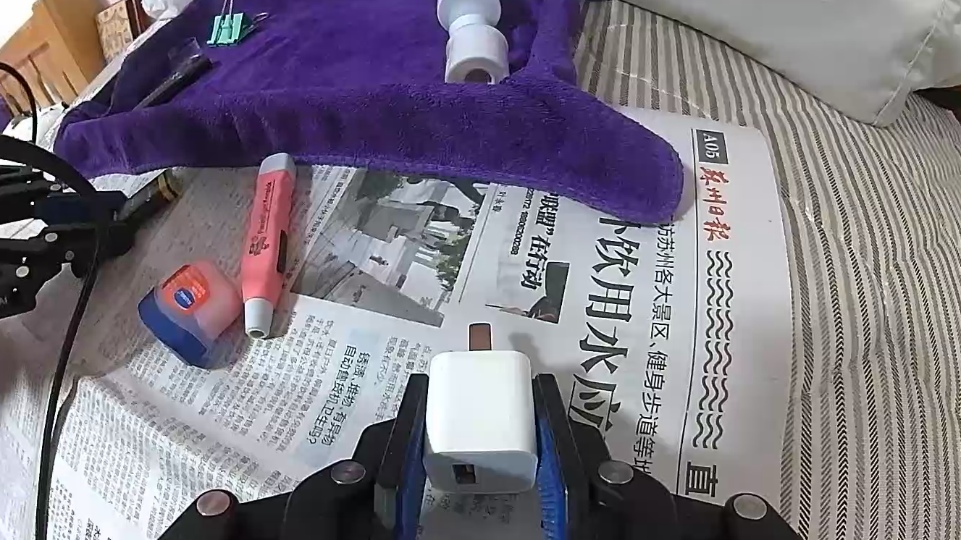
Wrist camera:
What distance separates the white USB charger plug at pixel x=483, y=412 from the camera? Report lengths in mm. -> That's 98 millimetres.
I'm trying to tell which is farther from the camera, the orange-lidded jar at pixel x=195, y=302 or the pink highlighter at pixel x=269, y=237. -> The pink highlighter is the more distant one.
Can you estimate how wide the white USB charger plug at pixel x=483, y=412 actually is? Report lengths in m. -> Somewhere near 0.025 metres.
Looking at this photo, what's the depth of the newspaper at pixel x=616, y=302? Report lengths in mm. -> It's 138 millimetres away.
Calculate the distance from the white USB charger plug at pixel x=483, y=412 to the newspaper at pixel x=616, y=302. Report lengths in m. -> Straight line: 0.062 metres.
